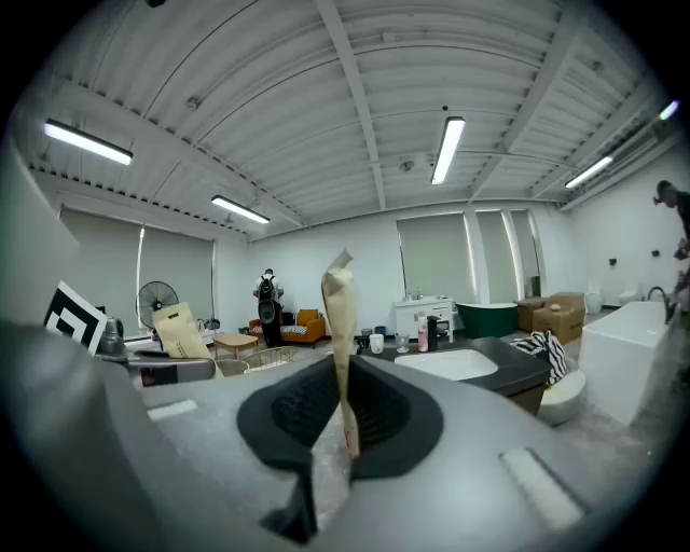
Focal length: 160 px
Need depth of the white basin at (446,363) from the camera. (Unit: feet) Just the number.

2.2

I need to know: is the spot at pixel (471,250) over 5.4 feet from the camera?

yes

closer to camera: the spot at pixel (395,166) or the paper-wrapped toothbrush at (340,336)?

paper-wrapped toothbrush at (340,336)

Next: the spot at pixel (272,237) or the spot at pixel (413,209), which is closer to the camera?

spot at pixel (413,209)

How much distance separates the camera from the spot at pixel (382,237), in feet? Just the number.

11.3

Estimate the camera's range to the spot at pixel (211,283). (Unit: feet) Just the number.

11.2

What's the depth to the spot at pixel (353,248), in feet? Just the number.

11.8

